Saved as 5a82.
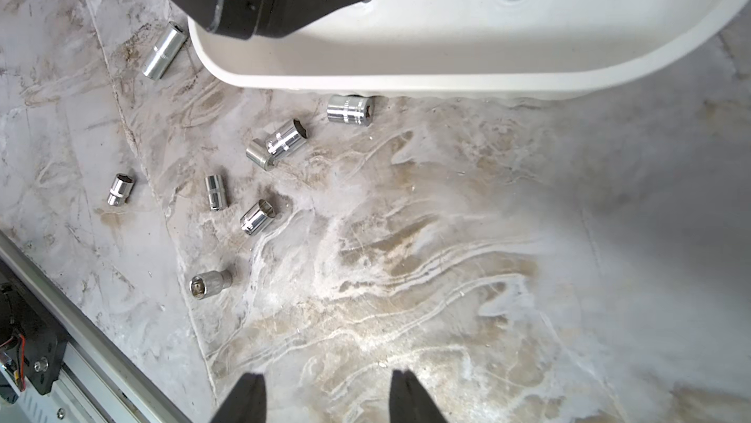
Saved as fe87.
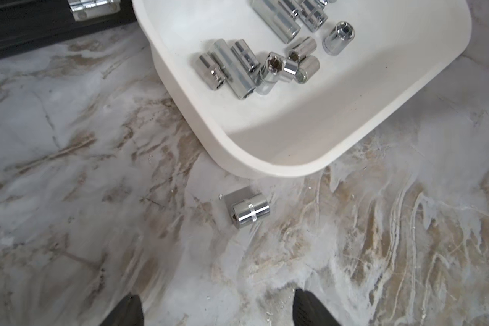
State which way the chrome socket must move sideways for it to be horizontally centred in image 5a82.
right
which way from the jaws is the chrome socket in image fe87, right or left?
right
